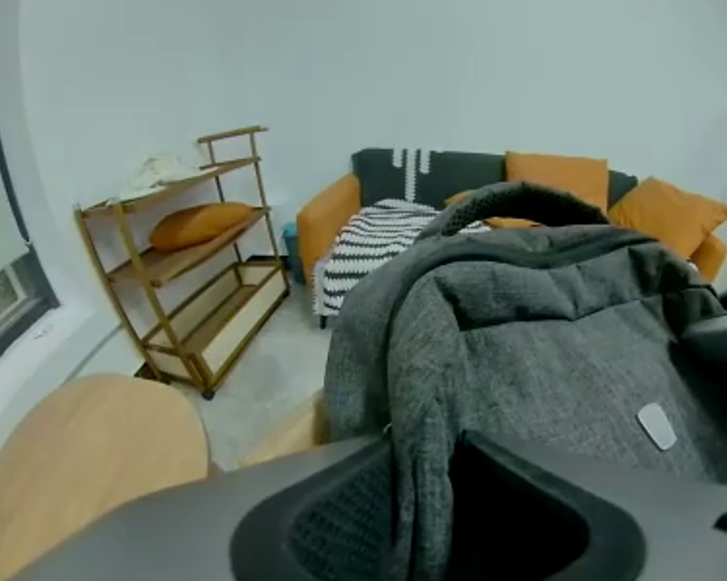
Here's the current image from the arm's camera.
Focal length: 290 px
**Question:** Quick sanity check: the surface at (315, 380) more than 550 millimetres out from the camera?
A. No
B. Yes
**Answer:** B

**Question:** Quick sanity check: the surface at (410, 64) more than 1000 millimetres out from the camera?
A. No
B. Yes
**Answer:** B

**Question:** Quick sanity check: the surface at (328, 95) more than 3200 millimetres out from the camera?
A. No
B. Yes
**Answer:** A

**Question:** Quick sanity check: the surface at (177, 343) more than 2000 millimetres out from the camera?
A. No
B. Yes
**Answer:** A

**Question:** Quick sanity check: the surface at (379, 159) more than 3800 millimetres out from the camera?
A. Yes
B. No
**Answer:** B

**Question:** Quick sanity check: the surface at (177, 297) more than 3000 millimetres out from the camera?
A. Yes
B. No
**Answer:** B

